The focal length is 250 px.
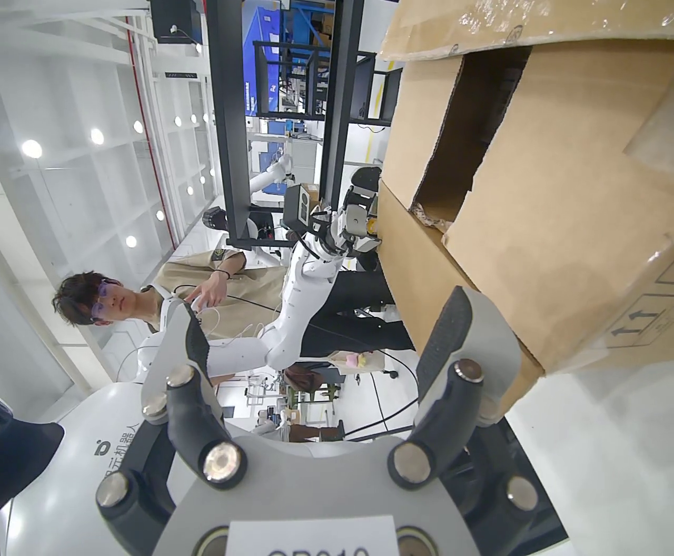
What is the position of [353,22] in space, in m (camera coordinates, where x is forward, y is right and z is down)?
(0.569, 0.062, -0.622)

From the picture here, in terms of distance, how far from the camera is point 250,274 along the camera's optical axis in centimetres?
106.4

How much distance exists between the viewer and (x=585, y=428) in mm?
221

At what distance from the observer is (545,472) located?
0.261m

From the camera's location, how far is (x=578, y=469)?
0.223m

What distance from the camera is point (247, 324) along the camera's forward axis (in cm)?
93.5

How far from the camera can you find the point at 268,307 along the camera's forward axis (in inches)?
38.67

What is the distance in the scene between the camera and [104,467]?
11.45 inches

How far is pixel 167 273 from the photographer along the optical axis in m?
1.030

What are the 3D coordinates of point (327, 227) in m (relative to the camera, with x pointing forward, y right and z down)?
(0.478, -0.002, -0.095)

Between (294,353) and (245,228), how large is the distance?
0.559m

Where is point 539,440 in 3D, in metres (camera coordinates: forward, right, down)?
(0.272, 0.240, 0.181)

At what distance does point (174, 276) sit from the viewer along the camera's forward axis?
1.027 m

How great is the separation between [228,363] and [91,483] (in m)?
0.360

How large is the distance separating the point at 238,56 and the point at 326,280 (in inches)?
31.98

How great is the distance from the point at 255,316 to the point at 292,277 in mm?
427

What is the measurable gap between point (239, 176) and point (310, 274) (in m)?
0.520
